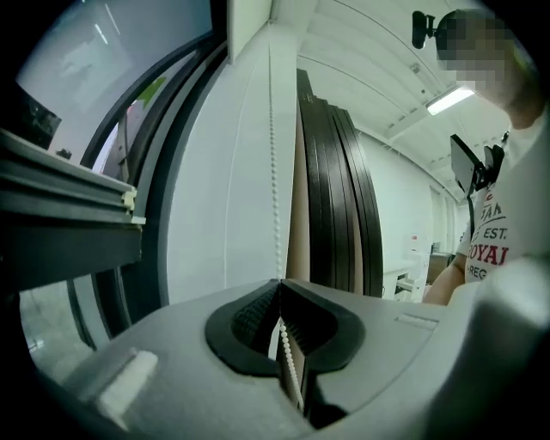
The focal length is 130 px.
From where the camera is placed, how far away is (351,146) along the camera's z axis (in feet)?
1.669

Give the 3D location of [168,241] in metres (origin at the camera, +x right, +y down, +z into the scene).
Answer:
(-0.213, 0.047, 0.211)

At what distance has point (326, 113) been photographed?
508 millimetres

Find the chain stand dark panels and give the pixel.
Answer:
[339,198]

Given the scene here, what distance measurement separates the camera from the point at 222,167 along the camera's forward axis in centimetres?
24.5

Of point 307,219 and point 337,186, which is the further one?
point 337,186

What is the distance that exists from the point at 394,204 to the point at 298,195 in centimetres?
225.5

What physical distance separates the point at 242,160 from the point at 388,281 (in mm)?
1713

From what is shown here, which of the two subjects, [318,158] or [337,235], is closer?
[318,158]

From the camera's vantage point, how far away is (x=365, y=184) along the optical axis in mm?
498

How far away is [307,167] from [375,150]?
227.3cm

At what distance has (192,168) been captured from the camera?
0.233 metres

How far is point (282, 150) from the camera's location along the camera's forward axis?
0.269 metres

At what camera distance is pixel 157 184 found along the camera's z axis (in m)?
0.190

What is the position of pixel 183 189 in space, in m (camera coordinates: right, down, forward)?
(-0.186, -0.058, 0.226)

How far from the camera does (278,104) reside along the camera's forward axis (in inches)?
11.02

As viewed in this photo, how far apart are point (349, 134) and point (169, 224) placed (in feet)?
2.528
